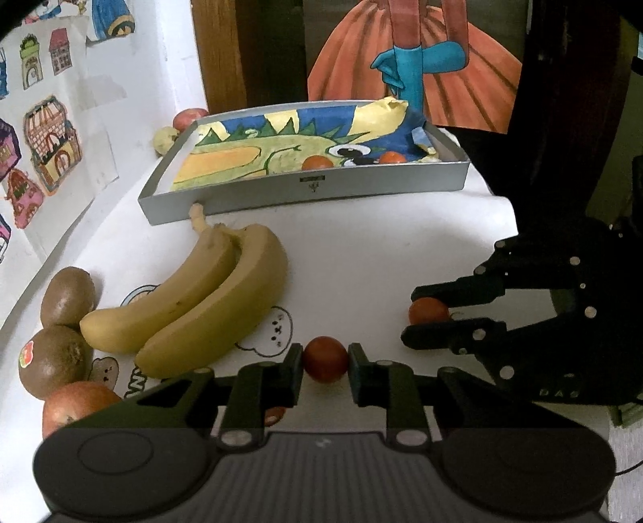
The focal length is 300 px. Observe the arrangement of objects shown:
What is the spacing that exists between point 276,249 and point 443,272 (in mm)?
131

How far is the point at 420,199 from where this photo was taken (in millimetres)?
289

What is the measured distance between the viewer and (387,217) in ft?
0.894

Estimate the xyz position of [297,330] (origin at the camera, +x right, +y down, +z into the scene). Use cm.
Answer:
(-1.8, 3.4, 19.5)

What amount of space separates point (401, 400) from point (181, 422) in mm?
61

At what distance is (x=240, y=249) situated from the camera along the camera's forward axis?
0.231 meters

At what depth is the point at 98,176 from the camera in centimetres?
28.8

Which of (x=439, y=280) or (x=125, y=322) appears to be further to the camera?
(x=439, y=280)

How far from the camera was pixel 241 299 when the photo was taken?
0.588 ft

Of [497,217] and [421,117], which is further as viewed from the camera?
[421,117]

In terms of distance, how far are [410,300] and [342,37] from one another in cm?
67.1

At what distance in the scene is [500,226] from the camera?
0.261 meters

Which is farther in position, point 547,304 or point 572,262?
point 547,304

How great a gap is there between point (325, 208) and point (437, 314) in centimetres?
16.1

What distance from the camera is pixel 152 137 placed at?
1.316 ft

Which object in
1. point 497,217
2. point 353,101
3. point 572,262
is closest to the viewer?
point 572,262

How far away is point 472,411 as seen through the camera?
0.068 m

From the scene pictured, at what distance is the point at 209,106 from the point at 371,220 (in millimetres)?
427

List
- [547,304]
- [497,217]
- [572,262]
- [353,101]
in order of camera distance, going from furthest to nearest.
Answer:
[353,101] > [497,217] > [547,304] > [572,262]

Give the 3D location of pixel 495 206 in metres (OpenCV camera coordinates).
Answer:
(0.186, -0.080, 0.280)

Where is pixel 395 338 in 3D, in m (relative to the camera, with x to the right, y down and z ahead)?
(0.046, 0.038, 0.189)

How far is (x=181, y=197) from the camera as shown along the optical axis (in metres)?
0.264

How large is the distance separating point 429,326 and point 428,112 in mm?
737
